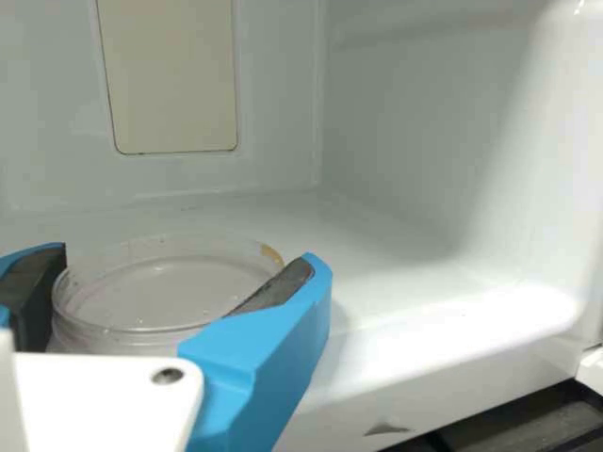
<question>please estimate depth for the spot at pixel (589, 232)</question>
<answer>19.0 centimetres</answer>
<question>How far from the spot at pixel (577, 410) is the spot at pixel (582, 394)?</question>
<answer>1.1 centimetres</answer>
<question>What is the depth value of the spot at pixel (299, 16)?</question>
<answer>33.6 centimetres</answer>
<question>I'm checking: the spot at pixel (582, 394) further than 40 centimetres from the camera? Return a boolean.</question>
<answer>False</answer>
